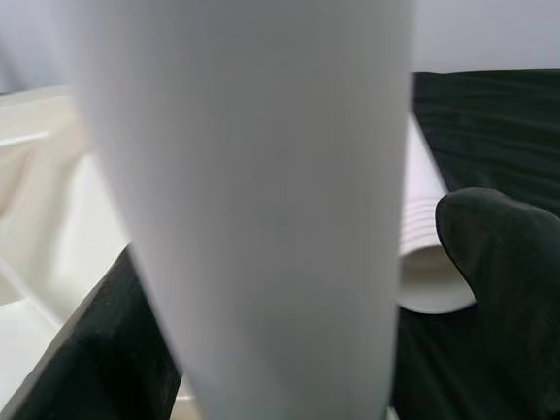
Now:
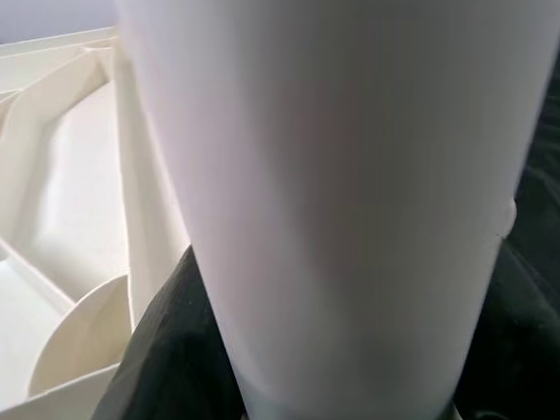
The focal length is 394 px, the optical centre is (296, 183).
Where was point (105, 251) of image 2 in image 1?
hidden
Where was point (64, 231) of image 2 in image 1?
[74, 270]
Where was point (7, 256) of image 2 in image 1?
[22, 293]
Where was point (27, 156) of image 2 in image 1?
[46, 198]
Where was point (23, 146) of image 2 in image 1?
[43, 189]
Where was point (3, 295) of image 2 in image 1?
[17, 329]
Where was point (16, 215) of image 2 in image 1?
[32, 255]
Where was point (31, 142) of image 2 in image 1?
[50, 185]
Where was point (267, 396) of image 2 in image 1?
out of view
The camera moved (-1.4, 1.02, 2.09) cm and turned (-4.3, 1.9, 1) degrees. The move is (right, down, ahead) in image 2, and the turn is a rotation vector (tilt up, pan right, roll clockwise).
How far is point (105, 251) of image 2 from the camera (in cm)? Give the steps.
Match in image 1: hidden, so can't triangulate
Depth by eye ≈ 17.1 cm
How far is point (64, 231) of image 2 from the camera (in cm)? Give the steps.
Match in image 1: (74, 270)
Lens distortion: small
Without the rotation = (74, 270) rotated by (4.3, -1.9, -1) degrees = (61, 245)
Shift in y = 245 − 231 = 14 px
Pixels from centre = 245 − 183 = 62 px
Depth = (focal length × move down − pixels from centre × move ahead) ÷ shift = (394 × 1.02 − 62 × 2.09) ÷ 14 = (401.88 − 129.58) ÷ 14 = 272.3 ÷ 14 = 19.4 cm
